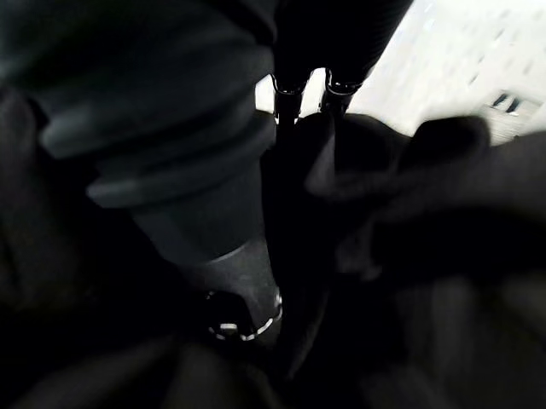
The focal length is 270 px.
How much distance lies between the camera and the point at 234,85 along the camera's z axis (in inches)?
2.86

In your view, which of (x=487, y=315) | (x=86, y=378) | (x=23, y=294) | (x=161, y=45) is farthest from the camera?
(x=487, y=315)

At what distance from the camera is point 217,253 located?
0.077 meters

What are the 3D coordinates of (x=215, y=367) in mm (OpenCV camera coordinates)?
(-12, 42, 76)

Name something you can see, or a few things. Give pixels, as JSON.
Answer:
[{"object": "black clothes", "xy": [426, 213]}]

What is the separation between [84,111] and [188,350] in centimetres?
6.4

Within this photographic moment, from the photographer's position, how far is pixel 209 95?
65 millimetres

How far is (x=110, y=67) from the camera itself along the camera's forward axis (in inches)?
2.53

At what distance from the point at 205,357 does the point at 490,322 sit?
0.440 feet

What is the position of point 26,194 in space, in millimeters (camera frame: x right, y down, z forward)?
(-60, -6, 69)

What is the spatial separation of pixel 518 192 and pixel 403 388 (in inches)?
2.56

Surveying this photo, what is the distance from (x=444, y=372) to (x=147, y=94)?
11.5 centimetres

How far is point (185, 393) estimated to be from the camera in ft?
0.224

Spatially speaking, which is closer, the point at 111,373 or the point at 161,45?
the point at 161,45

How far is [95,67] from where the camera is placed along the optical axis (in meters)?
0.064

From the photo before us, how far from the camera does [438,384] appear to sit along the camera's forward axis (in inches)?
2.97

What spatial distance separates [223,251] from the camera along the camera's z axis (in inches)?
3.05

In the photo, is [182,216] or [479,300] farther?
[479,300]
